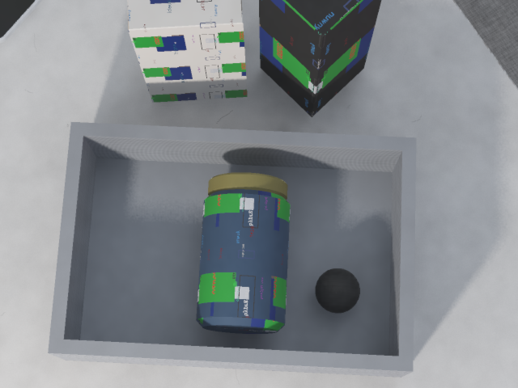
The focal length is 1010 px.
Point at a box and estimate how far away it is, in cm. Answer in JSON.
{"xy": [189, 48], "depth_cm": 83.2}
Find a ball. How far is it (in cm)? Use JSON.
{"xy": [337, 290], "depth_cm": 87.1}
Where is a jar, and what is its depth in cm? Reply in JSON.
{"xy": [244, 255], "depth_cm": 84.2}
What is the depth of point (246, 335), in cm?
90.2
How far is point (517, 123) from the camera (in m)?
0.951
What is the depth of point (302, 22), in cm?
77.5
